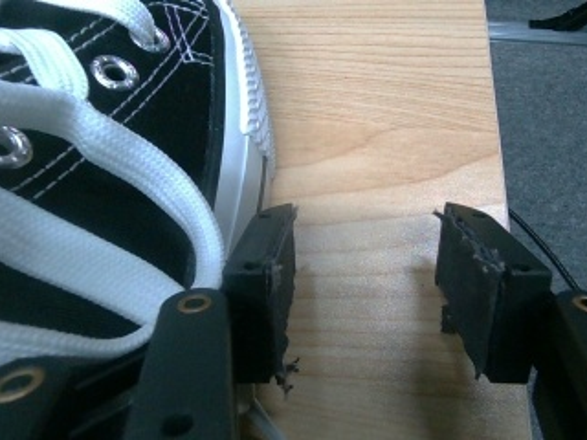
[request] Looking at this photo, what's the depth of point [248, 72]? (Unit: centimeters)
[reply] I'd say 11.9 centimeters.
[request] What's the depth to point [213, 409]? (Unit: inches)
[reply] I'd say 1.9 inches.
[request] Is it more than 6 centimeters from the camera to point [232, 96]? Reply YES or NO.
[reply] YES
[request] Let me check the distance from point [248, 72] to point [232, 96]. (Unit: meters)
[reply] The distance is about 0.014 meters.
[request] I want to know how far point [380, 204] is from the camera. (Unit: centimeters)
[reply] About 12.4 centimeters.
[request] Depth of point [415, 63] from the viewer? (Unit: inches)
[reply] About 6.1 inches.
